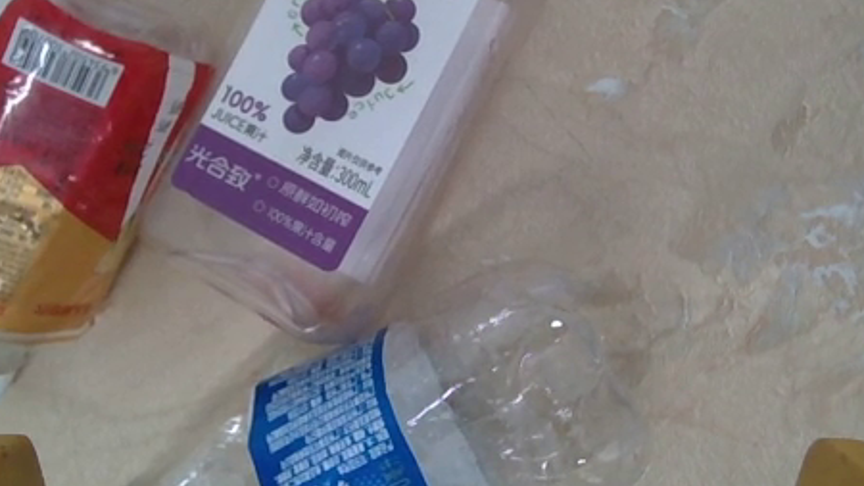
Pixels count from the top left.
Q1. Which direction should the gripper move sideways to line up with the red-labelled bottle at (52, 168)?
Options: right | left
A1. left

Q2. On screen, relative to the blue-labelled bottle at (379, 485), is the red-labelled bottle at (52, 168) up or down?
Options: down | up
A2. up

Q3. Hey, if I want the gripper to keep clear of the grape-juice bottle at (379, 72), should it head down or up in the picture?
Options: down | up
A3. down

Q4. To get to the blue-labelled bottle at (379, 485) in this view, which way must the red-labelled bottle at (52, 168) slide, left or right?
Options: right | left
A4. right

Q5. The red-labelled bottle at (52, 168) stays put; if you carried the grape-juice bottle at (379, 72) there, would you move it right or left across the image?
Options: left | right
A5. left

